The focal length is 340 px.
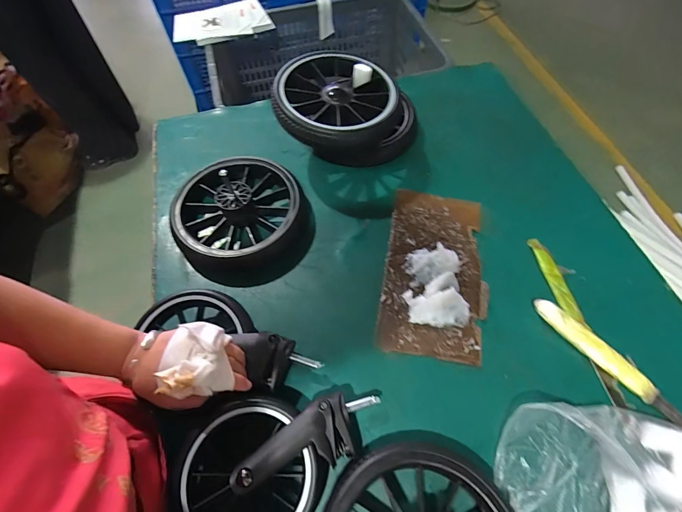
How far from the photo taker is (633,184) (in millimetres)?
1424

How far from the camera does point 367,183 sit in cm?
64.6

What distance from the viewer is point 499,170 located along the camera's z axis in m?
0.687

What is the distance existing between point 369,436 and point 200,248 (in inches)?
14.62

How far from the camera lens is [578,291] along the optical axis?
2.072 ft

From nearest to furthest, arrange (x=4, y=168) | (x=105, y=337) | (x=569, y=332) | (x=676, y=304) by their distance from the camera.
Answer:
(x=105, y=337), (x=569, y=332), (x=676, y=304), (x=4, y=168)

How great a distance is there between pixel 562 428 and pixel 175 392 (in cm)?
48.0

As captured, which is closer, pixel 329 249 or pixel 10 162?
pixel 329 249

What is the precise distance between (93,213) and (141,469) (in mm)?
1391

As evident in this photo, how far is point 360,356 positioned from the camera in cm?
50.4

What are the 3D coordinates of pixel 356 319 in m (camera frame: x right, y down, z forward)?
(0.024, 0.099, 0.528)

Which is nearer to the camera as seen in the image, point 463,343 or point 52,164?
point 463,343

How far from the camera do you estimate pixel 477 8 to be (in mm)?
1996

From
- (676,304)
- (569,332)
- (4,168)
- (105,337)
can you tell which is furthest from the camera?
(4,168)

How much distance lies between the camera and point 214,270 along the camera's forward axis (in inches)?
21.69

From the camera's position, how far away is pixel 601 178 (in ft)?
4.803

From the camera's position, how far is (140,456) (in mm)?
395

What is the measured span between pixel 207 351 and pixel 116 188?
1388 millimetres

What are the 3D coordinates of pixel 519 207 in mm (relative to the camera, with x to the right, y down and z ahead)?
(345, -94, 659)

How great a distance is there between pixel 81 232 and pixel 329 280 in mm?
1381

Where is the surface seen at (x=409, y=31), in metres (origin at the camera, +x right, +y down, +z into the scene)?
(0.201, -0.663, 1.009)

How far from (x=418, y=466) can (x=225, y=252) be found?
0.399 meters

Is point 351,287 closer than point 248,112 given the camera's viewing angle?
Yes
